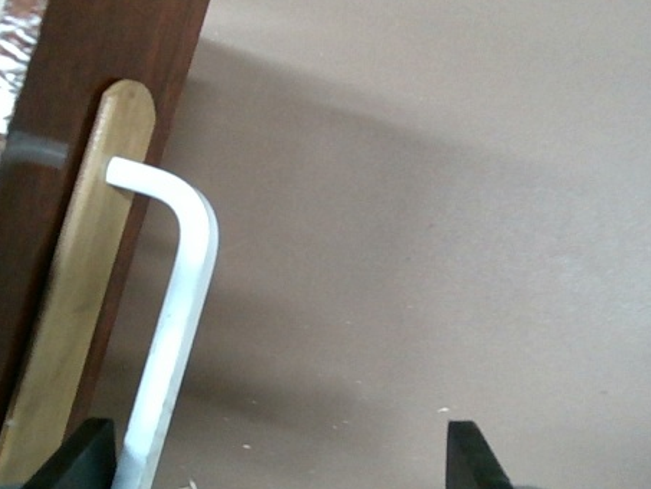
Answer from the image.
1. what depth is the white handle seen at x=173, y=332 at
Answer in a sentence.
I'd estimate 14 centimetres.
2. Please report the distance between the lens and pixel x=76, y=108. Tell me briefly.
14 centimetres from the camera.
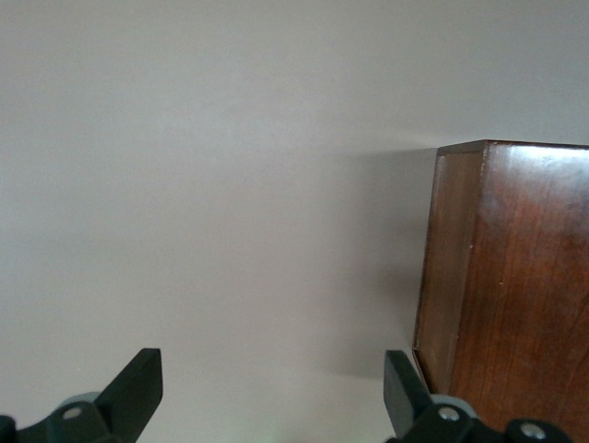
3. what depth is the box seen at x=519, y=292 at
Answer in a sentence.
I'd estimate 41 centimetres.
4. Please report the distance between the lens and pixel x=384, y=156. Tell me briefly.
61 centimetres from the camera.
